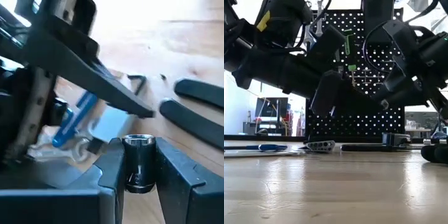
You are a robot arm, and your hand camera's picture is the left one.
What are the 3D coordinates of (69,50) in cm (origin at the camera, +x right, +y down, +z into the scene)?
(-2.4, -3.5, 11.5)

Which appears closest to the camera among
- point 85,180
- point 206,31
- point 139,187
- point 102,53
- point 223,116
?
point 85,180

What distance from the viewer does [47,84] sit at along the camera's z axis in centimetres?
14.4

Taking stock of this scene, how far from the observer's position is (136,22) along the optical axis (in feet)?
1.012

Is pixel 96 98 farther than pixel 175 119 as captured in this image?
Yes

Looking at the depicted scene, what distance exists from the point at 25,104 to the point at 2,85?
0.73 inches

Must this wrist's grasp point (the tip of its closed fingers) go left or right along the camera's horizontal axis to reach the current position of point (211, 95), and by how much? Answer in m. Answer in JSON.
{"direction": "right", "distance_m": 0.072}

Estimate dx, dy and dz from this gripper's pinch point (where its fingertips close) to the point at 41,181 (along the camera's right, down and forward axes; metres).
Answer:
(-0.059, 0.025, 0.019)

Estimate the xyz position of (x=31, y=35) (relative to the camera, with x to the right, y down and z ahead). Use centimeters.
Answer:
(-4.4, -4.2, 11.1)

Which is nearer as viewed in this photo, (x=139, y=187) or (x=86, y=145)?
(x=139, y=187)

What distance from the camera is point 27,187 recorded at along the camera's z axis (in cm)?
12.2

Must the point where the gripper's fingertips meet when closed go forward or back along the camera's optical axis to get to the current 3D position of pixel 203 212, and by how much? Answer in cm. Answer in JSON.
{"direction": "back", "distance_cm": 5.8}

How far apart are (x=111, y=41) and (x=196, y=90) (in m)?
0.185

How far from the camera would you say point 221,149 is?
0.154 metres

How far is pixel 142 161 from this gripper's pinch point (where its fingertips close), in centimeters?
1.7

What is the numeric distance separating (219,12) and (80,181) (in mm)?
245

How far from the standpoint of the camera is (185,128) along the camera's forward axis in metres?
0.177

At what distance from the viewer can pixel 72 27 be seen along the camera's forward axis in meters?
0.129

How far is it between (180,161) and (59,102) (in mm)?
123

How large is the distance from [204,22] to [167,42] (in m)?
0.046

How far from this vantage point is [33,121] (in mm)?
147

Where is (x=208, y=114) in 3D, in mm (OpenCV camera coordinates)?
(85, 2, 174)

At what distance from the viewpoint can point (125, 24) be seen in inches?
12.77

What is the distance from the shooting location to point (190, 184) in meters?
0.059

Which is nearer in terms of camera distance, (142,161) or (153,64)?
(142,161)

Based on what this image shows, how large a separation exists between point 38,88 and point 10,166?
0.058 meters

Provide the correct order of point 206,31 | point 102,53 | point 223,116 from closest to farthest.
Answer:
point 223,116, point 206,31, point 102,53
